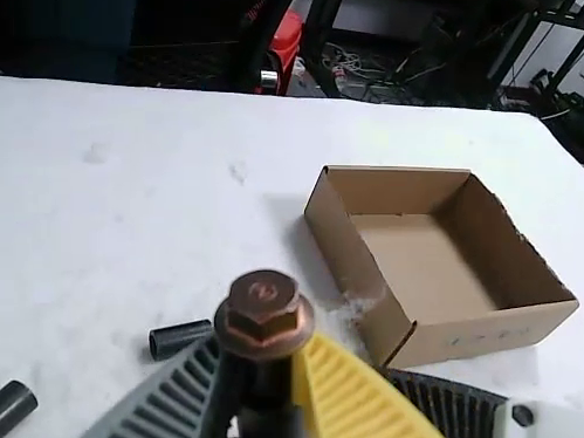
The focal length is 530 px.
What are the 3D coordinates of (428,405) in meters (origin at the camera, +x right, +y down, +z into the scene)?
(0.038, 0.052, 0.145)

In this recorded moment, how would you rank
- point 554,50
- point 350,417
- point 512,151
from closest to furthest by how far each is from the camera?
point 350,417
point 512,151
point 554,50

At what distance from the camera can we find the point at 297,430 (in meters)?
0.130

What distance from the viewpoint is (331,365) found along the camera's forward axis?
10.7cm

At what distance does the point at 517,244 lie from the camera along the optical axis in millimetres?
419

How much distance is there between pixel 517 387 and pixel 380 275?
0.132 meters

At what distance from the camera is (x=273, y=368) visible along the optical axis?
0.371 feet

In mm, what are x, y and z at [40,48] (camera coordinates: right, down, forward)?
(-238, -161, 512)

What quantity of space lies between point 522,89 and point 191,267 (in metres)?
2.637

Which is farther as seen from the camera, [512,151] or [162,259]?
[512,151]

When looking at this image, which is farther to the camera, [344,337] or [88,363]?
[344,337]

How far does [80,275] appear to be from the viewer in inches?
12.49

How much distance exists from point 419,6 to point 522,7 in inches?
17.83

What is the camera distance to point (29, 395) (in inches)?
9.71

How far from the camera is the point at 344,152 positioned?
0.507 meters

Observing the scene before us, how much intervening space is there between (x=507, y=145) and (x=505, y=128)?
45 mm

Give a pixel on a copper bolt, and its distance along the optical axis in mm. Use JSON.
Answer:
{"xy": [262, 310], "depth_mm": 109}

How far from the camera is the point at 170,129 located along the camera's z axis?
1.469 feet
